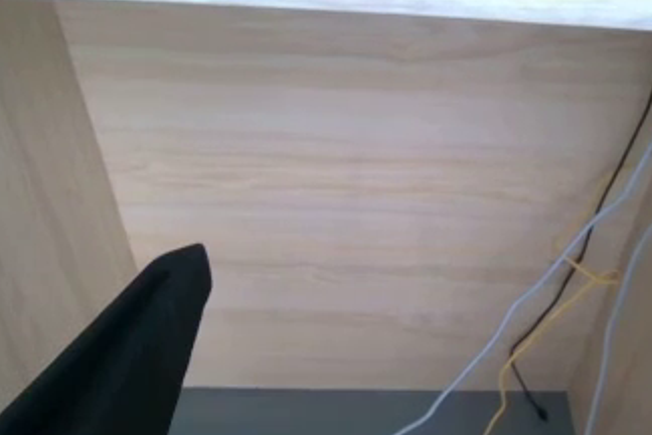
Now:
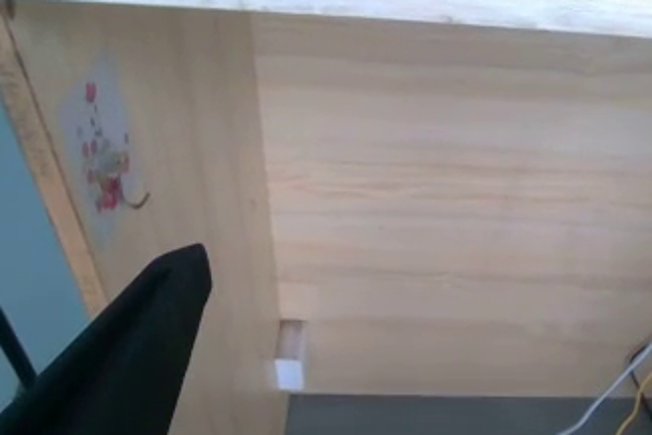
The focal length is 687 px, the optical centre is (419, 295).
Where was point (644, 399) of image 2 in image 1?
[527, 392]
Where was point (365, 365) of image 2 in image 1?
[245, 357]
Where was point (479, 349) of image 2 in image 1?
[357, 341]
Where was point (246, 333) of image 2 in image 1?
[59, 317]
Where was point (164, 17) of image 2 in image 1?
out of view
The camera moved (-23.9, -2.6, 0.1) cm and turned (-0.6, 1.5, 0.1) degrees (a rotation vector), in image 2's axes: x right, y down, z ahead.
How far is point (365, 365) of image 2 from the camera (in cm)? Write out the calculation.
Match in image 1: (245, 357)
Lens distortion: small
Without the rotation = (245, 357) rotated by (0.6, -1.5, -0.1) degrees = (226, 350)
Shift in x = 226 − 365 = -139 px
Pixels from centre = 226 − 419 = -193 px
Depth = (focal length × move right − pixels from centre × move ahead) ÷ shift = (687 × (-23.9) − (-193) × 0.1) ÷ (-139) = (-16419.3 − (-19.3)) ÷ (-139) = -16400 ÷ (-139) = 118.0 cm
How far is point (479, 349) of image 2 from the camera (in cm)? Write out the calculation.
Match in image 1: (357, 341)
Lens distortion: small
Without the rotation = (357, 341) rotated by (0.6, -1.5, -0.1) degrees = (339, 334)
Shift in x = 339 − 479 = -140 px
Pixels from centre = 339 − 419 = -80 px
Depth = (focal length × move right − pixels from centre × move ahead) ÷ shift = (687 × (-23.9) − (-80) × 0.1) ÷ (-140) = (-16419.3 − (-8)) ÷ (-140) = -16411.3 ÷ (-140) = 117.2 cm
